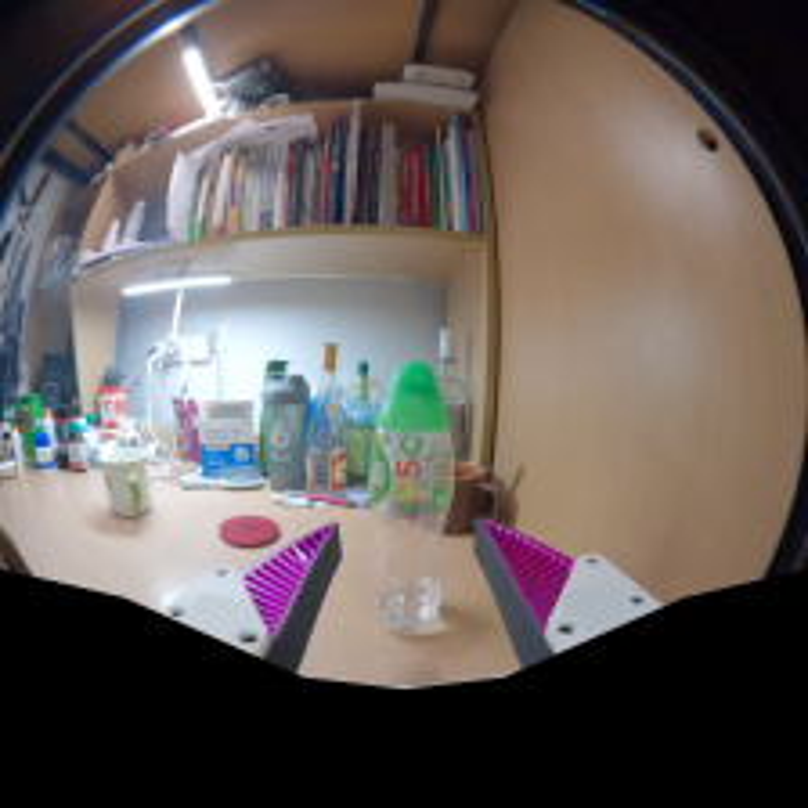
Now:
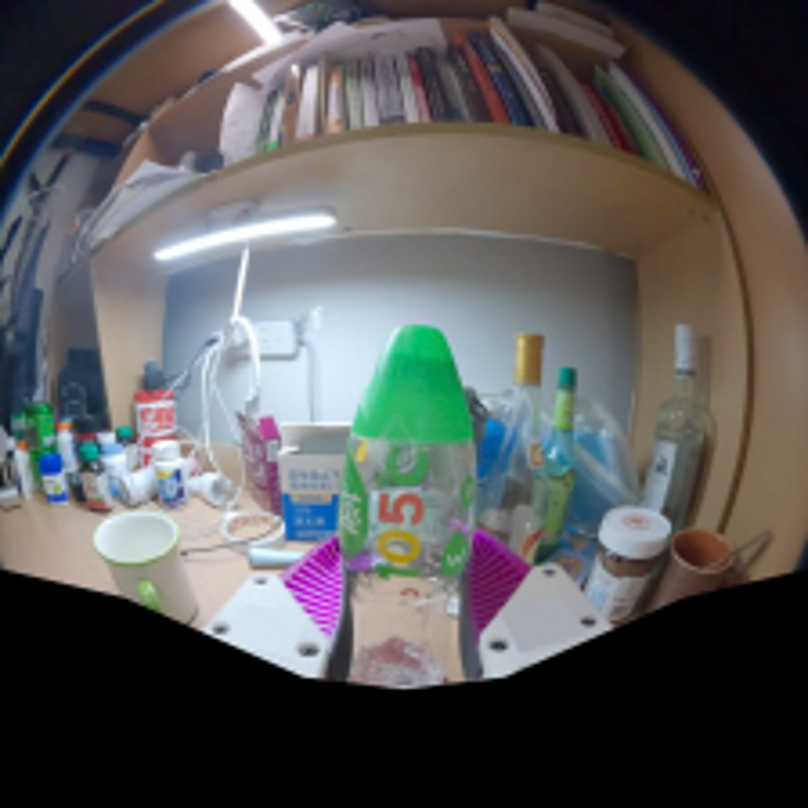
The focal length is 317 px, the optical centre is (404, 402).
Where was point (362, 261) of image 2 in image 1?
[255, 291]
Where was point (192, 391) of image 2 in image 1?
[139, 387]
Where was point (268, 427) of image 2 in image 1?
[192, 405]
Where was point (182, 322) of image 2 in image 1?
[127, 334]
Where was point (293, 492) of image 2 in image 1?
[207, 442]
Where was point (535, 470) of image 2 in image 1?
[334, 419]
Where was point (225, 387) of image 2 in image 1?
[162, 383]
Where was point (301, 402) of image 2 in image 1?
[212, 389]
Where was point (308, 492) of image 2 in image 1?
[215, 442]
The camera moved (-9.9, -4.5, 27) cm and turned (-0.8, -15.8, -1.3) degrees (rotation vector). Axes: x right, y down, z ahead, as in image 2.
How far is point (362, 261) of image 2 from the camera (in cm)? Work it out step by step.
Same point in image 1: (255, 291)
Lens distortion: too large to triangulate
Depth ≈ 58.6 cm
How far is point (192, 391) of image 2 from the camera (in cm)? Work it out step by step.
Same point in image 1: (139, 387)
Lens distortion: too large to triangulate
Depth ≈ 65.1 cm
